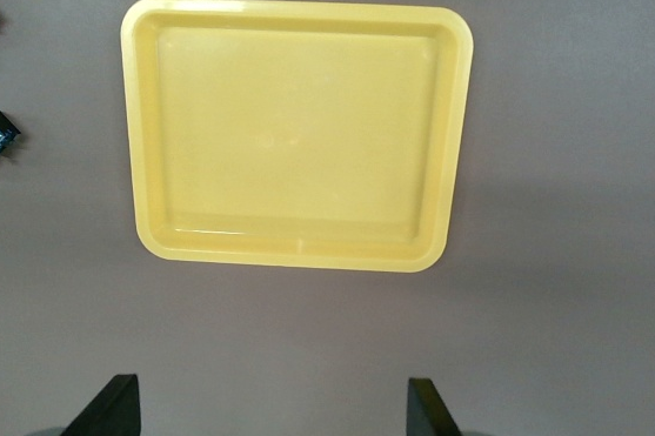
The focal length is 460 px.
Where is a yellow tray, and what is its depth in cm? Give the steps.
Pixel: (295, 133)
Endpoints: (128, 128), (462, 141)
Span in the image = √((462 - 128)² + (141 - 128)²) = 334 px
Real span ≈ 33.5 cm
Distance from the camera = focal length · real span / span in the image = 460 · 33.5 / 334 = 46.1 cm
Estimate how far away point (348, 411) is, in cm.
58.7
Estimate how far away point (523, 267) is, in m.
0.515
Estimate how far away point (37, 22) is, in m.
0.458
